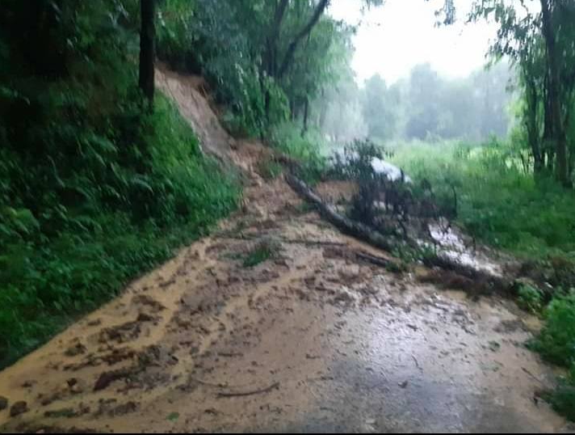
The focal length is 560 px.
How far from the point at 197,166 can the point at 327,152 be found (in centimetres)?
907

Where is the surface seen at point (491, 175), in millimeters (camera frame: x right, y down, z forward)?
(5689, -1161, 15711)

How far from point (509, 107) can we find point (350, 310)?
603 inches

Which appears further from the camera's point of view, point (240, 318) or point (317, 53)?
point (317, 53)

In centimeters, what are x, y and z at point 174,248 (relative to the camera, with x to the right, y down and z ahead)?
(-162, 45, 810)

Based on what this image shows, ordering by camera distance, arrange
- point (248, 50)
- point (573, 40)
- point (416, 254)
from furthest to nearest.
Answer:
point (248, 50), point (573, 40), point (416, 254)

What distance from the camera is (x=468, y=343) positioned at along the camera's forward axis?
582cm

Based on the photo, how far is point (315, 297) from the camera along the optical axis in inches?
270

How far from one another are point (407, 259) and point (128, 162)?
4.84 m

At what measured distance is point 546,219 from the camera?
34.8 feet

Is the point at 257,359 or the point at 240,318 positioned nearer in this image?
the point at 257,359

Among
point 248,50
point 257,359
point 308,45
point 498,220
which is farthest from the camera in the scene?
point 308,45

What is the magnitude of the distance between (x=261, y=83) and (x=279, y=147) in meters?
2.10

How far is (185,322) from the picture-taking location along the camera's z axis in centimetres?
606

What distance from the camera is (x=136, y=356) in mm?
5222

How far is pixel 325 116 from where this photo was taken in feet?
125

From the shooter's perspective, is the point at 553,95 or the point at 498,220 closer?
the point at 498,220

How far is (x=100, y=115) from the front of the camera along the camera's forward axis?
9.70 meters

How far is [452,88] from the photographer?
198ft

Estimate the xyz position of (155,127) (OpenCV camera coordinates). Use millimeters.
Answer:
(-2434, -1660, 10370)

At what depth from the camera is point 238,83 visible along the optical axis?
52.5ft

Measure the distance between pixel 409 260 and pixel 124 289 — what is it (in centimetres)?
401

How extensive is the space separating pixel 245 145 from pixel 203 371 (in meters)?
10.9
